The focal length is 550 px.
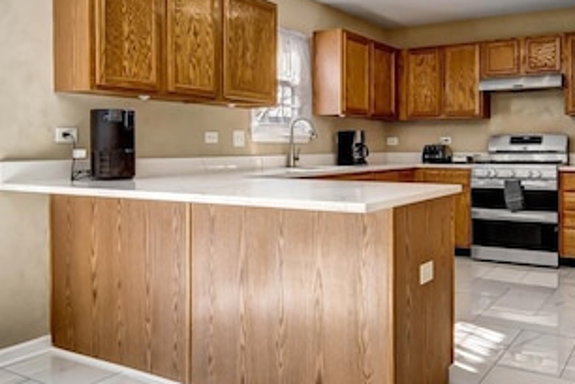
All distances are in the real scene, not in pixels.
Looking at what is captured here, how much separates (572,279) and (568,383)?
2.06 meters

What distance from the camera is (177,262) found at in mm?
2491

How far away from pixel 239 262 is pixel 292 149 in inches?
101

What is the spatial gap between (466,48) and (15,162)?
4.18 meters

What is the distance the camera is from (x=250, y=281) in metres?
2.26

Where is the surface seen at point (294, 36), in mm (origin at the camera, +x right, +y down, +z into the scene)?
(73, -1380, 4805)

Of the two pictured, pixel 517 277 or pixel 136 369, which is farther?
pixel 517 277

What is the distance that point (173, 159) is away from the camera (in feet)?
12.3

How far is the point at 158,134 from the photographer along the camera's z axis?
3.65 meters

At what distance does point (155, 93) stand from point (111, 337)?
1.33 meters

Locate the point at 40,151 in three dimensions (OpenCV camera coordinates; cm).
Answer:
(-126, -23, 306)

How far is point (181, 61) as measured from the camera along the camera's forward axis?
3344mm

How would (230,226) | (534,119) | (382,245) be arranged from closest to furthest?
(382,245) < (230,226) < (534,119)

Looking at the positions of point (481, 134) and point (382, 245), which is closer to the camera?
point (382, 245)

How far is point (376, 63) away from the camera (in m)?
5.36

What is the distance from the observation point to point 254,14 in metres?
3.84

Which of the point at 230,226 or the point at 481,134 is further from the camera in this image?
the point at 481,134

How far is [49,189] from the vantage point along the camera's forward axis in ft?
8.95

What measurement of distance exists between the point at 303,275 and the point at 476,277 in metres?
2.71

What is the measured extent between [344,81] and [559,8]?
2.25 m

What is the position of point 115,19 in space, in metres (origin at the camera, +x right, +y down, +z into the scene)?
(-0.89, -0.92, 2.98)

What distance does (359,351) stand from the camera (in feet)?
6.55

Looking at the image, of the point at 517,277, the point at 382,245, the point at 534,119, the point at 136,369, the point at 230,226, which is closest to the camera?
the point at 382,245
